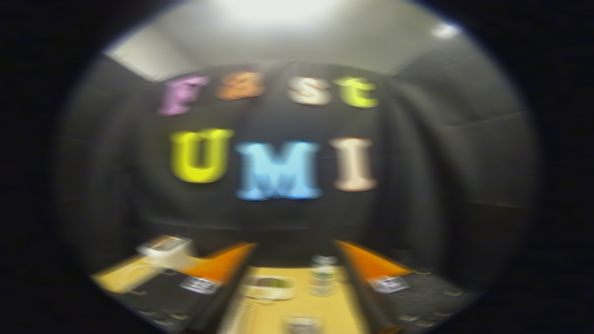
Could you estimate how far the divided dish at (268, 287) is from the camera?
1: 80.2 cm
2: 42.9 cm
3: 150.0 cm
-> 2
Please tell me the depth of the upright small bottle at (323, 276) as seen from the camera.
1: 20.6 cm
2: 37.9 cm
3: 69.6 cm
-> 2
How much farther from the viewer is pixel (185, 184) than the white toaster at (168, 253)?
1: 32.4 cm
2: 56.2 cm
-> 1
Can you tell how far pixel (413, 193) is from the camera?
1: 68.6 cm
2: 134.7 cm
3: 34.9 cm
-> 1
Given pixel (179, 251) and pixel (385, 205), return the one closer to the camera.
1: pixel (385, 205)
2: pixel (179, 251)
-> 2
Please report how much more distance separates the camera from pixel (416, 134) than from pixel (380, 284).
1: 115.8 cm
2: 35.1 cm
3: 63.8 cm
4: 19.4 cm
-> 3
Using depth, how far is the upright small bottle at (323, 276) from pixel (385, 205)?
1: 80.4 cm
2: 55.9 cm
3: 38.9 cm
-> 2
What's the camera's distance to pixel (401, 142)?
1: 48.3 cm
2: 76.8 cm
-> 2
